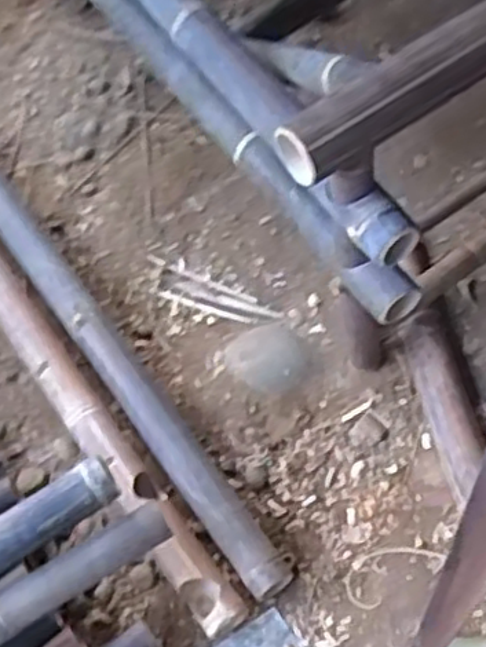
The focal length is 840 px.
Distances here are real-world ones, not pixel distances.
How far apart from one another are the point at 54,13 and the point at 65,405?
994 mm

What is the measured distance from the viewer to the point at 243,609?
121.5cm

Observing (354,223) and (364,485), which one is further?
(364,485)

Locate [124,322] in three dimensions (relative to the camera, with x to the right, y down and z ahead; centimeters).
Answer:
(-22.1, 0.0, 155.9)

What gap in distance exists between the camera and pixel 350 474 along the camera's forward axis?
1366mm

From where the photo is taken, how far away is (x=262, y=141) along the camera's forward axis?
4.122ft

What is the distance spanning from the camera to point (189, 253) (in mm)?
1621

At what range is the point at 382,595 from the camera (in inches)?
49.29

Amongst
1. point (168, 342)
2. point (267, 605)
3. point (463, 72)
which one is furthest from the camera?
point (168, 342)

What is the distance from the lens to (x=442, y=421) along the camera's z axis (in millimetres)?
1351

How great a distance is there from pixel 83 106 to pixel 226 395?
0.735 metres

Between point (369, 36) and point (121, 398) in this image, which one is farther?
point (369, 36)

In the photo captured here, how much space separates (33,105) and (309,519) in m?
1.060

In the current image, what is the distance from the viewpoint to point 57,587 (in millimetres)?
1057

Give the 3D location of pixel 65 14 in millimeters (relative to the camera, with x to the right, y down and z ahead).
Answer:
(-396, -679, 1923)

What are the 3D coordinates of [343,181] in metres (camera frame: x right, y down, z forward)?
(0.119, -0.168, 1.032)

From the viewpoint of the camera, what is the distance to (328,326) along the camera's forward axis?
59.17 inches

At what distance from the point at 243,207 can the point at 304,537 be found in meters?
0.678

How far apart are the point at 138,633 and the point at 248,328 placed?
1.876 ft

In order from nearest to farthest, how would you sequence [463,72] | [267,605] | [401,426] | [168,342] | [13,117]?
[463,72]
[267,605]
[401,426]
[168,342]
[13,117]

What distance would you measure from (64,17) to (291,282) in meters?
0.854

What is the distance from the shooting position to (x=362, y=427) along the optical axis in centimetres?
140.3
